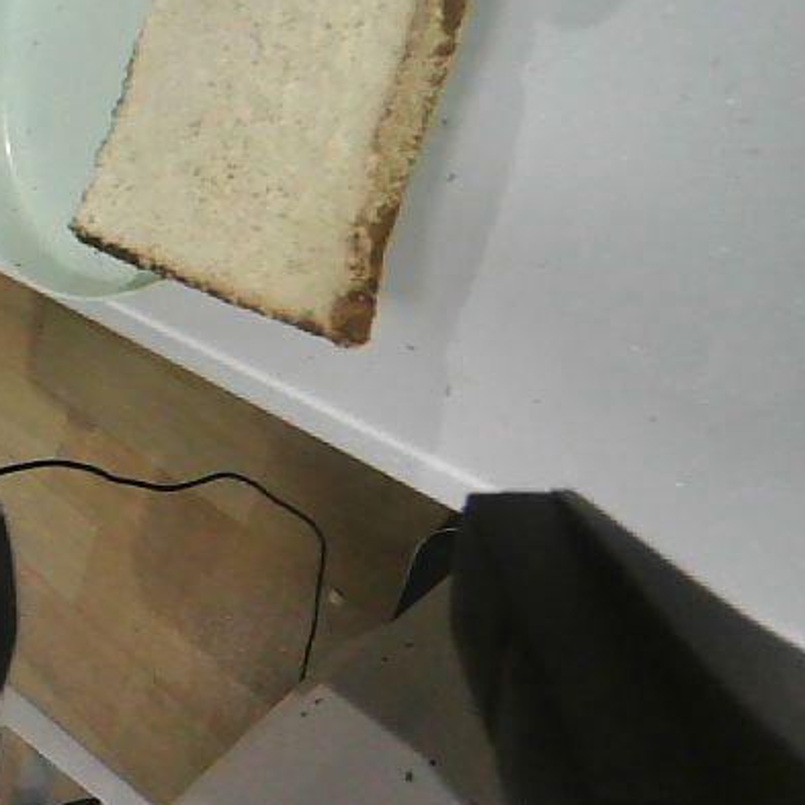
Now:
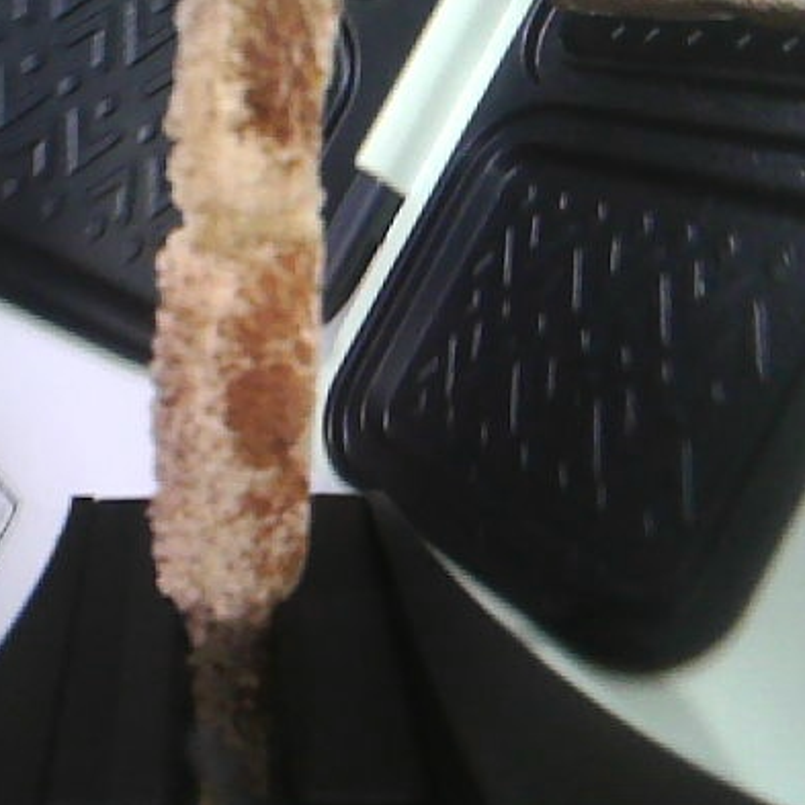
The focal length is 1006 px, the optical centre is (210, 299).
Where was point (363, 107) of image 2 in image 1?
out of view
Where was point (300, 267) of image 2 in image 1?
moved
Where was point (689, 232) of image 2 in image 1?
out of view
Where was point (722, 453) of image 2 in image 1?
out of view
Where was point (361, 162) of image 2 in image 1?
out of view
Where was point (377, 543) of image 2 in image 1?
on the gripper
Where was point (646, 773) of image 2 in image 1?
on the gripper
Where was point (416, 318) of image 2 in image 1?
out of view
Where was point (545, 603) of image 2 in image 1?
out of view
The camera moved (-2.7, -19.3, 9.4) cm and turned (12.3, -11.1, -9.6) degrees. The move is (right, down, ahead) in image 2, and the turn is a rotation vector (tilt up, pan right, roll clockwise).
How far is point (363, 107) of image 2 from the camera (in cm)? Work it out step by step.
Same point in image 1: out of view, so can't triangulate
Depth: about 32.4 cm
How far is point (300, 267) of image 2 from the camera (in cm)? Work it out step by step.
Same point in image 1: it moved, so can't triangulate
Depth: about 8.5 cm
